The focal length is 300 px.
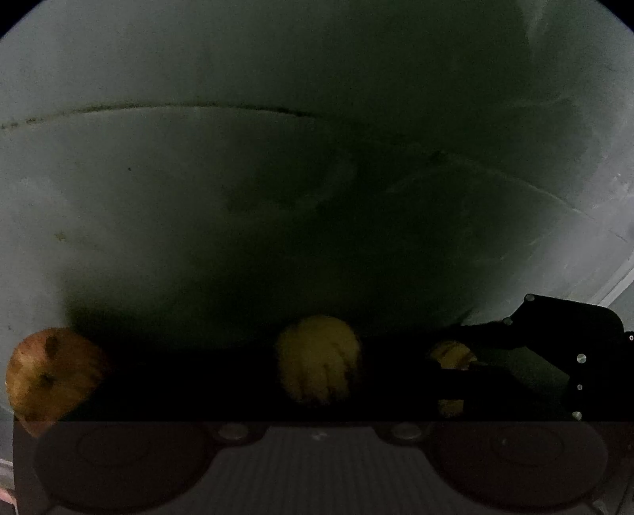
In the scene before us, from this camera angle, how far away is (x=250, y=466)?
4.7 centimetres

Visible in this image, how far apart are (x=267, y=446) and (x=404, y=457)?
0.03 meters

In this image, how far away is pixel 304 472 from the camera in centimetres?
4.7

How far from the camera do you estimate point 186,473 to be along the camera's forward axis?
0.04 m

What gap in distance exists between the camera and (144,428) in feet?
0.17

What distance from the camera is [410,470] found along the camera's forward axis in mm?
46

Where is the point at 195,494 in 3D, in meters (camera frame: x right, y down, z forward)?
(-0.022, 0.038, 0.037)

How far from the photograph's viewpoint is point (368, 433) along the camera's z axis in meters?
0.06

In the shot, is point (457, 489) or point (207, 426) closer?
point (457, 489)

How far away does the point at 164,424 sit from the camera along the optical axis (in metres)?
0.06

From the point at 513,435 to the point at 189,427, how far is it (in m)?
0.08

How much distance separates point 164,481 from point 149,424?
22mm

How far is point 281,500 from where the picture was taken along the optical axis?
0.127ft

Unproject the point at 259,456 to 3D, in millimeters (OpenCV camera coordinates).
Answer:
(-13, 37, 51)
